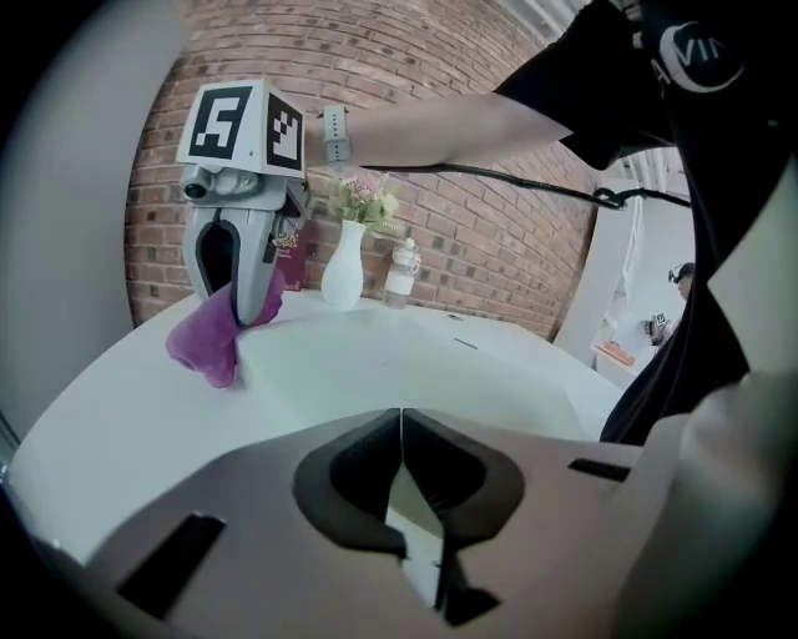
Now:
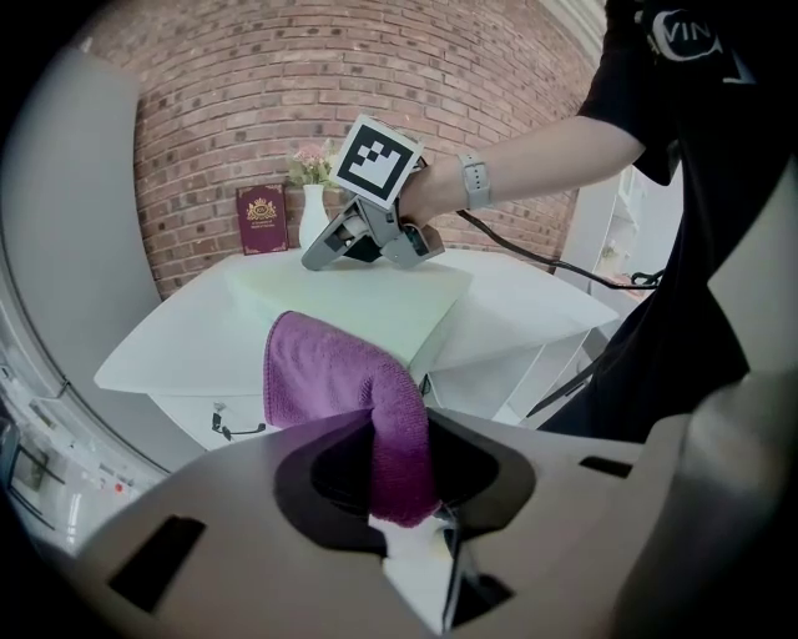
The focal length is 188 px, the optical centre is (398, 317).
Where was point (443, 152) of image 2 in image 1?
[483, 218]
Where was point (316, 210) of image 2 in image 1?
[350, 252]
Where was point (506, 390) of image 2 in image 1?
hidden
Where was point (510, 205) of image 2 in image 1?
[526, 276]
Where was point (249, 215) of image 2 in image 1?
hidden
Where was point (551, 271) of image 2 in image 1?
[551, 339]
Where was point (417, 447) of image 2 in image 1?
on the gripper
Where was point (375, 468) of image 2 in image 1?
on the gripper
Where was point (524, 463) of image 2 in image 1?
on the gripper
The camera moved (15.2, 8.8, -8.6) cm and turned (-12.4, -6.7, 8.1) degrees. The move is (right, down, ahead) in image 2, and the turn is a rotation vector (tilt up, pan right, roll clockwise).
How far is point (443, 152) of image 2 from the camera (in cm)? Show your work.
Match in image 1: (483, 218)
Lens distortion: too large to triangulate
Depth by eye ~ 58.1 cm
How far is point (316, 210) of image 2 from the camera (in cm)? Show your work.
Match in image 1: (350, 252)
Lens distortion: too large to triangulate
Depth by eye ~ 48.6 cm
